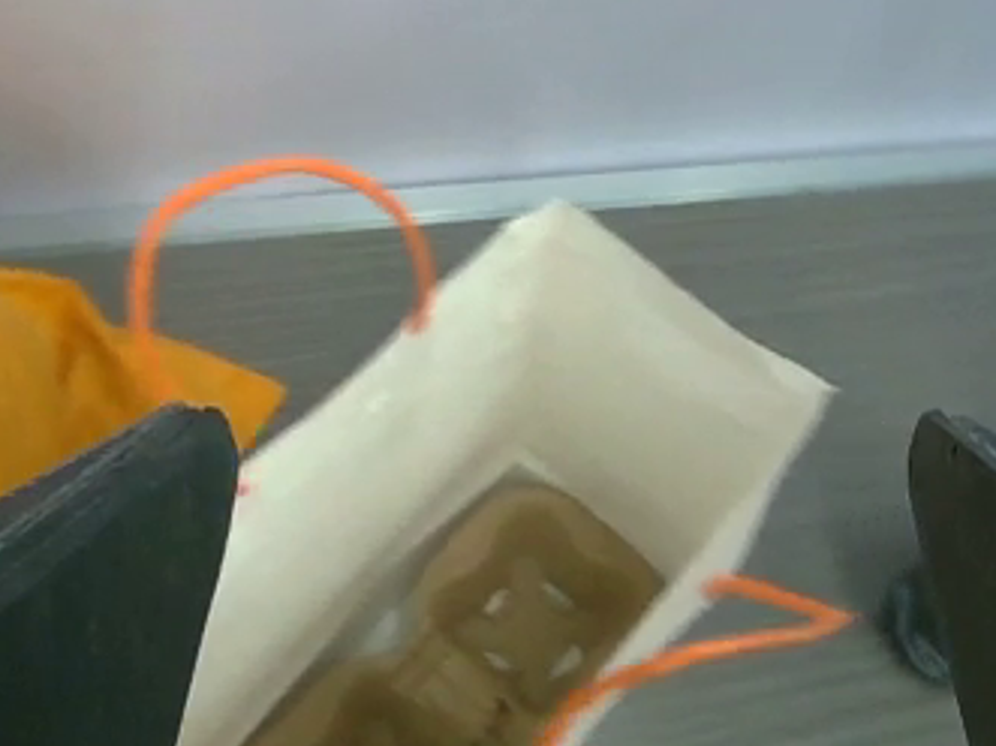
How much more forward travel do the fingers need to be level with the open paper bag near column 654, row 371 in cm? 16.4 centimetres
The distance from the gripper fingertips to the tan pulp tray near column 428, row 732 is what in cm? 43.9 centimetres
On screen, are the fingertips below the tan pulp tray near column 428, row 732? no
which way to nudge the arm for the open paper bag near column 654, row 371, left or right right
